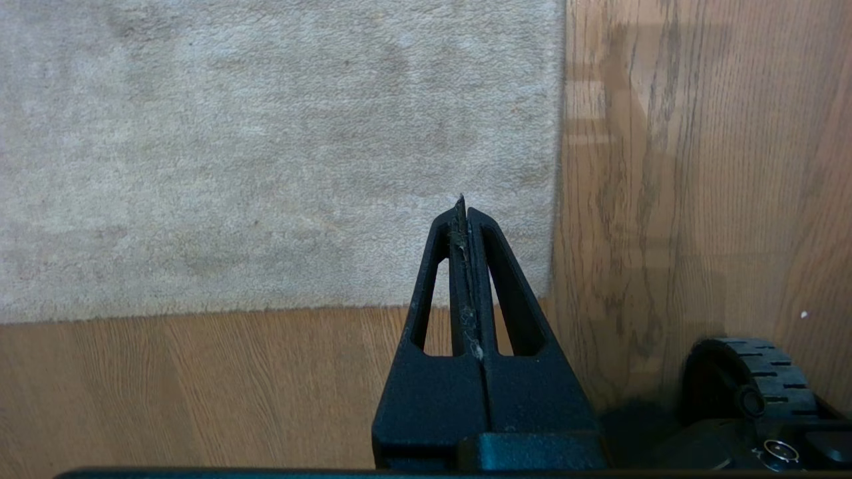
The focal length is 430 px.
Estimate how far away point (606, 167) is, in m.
0.478
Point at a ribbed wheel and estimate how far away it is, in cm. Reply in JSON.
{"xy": [732, 363], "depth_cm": 46.7}
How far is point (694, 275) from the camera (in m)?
0.513
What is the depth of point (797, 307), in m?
0.521
